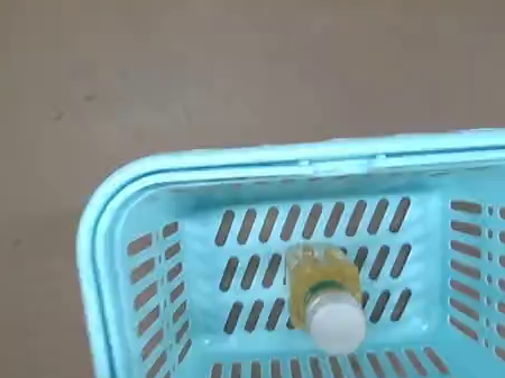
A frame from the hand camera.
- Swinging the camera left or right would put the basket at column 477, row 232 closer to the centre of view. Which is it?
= right
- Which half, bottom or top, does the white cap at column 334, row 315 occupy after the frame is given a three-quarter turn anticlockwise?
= bottom
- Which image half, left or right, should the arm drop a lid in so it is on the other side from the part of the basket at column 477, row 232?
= left
